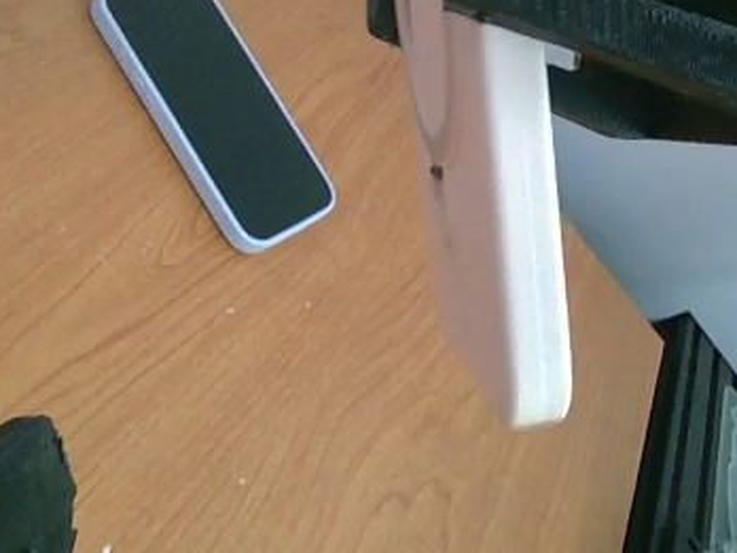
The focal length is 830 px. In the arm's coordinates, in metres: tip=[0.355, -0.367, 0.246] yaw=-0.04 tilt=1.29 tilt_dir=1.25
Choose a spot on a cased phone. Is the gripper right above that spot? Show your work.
Cased phone: pixel (481, 81)
Going straight down, the gripper lands: below the picture
Gap right in the picture ≈ 0.004 m
Gap up in the picture ≈ 0.061 m
Picture right, in the arm's axes = (cos(yaw), sin(yaw)) = (cos(-0.04), sin(-0.04)) = (0.999, -0.040)
Picture up, in the arm's axes = (-sin(yaw), cos(yaw)) = (0.040, 0.999)
Move = gap right · picture right + gap up · picture up = 0.004 · (0.999, -0.040) + 0.061 · (0.040, 0.999) = (0.006, 0.061) m
Goal = tip + move = (0.355, -0.367) + (0.006, 0.061) = (0.361, -0.306) m
Length of the move = √(0.006² + 0.061²) = 0.061 m
Lined up (within 0.02 m)? 0.061 ≥ 0.02, so no
